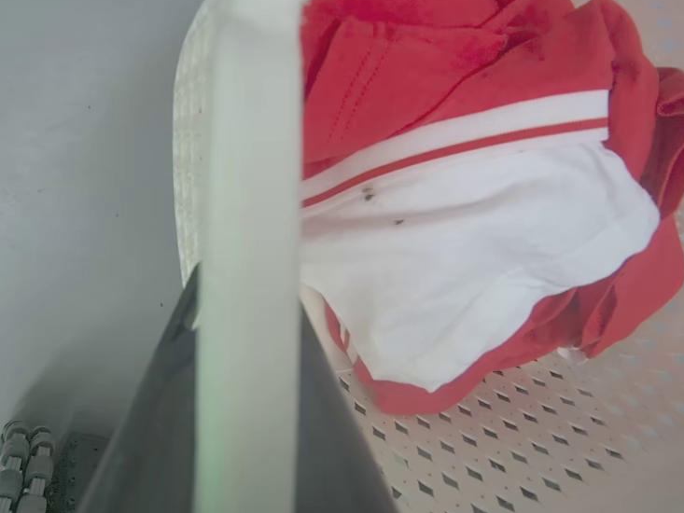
(1) Compute the depth of the surface at column 333, row 61 in camera coordinates.
[1] 9.6cm
[2] 2.9cm
[3] 17.3cm
[4] 5.3cm
Solution: 3
(2) Let me know the depth of the surface at column 589, row 46.
[1] 26.6cm
[2] 18.8cm
[3] 13.2cm
Solution: 2
(3) Find the distance between the surface at column 378, row 185 and the camera.
[1] 38.5cm
[2] 20.2cm
Solution: 2
(4) Could you estimate how far the surface at column 528, row 294 is from the camera?
[1] 21.1cm
[2] 41.1cm
Solution: 1
(5) Give the depth of the surface at column 111, row 99 relative to the camera.
[1] 37.9cm
[2] 24.7cm
Solution: 1
